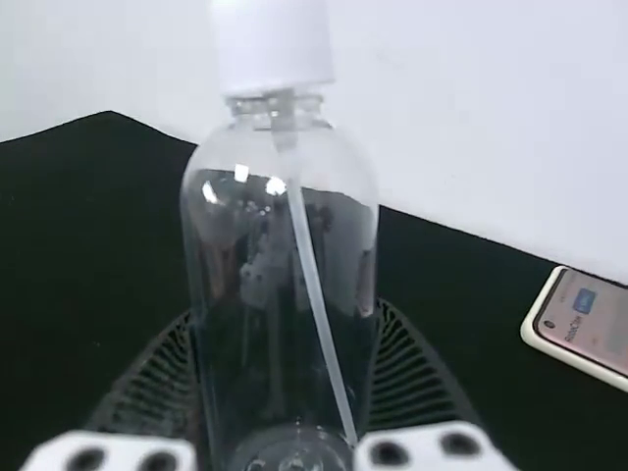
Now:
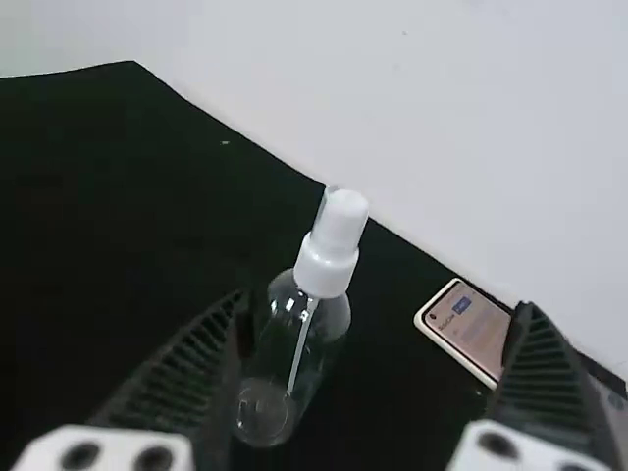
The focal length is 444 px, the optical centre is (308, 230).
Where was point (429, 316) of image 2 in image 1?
[543, 324]
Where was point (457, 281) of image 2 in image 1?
[563, 269]
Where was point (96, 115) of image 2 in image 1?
[65, 170]
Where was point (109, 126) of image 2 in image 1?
[80, 178]
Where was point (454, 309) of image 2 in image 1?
[576, 308]
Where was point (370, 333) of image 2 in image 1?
[467, 369]
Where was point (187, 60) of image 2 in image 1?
[165, 91]
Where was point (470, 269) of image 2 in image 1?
[571, 251]
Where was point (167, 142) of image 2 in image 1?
[150, 182]
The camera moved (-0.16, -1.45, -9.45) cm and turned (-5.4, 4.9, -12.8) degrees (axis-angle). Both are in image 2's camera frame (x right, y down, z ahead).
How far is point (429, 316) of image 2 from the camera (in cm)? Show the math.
Same point in image 1: (543, 324)
Lens distortion: small
Without the rotation = (543, 324) rotated by (5.4, -4.9, 12.8) degrees = (472, 321)
Parallax in x = 472 - 429 = 43 px
Pixels from centre = 472 - 308 = 164 px
Depth = (focal length * move right - pixels from centre * move ahead) / parallax = (444 * (-0.16) - 164 * (-9.45)) / 43 = (-71.04 - (-1549.8)) / 43 = 1478.76 / 43 = 34.4 cm
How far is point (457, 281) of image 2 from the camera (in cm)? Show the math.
Same point in image 1: (563, 269)
Lens distortion: small
Without the rotation = (563, 269) rotated by (5.4, -4.9, 12.8) degrees = (504, 275)
Parallax in x = 504 - 457 = 47 px
Pixels from centre = 504 - 308 = 196 px
Depth = (focal length * move right - pixels from centre * move ahead) / parallax = (444 * (-0.16) - 196 * (-9.45)) / 47 = (-71.04 - (-1852.2)) / 47 = 1781.16 / 47 = 37.9 cm
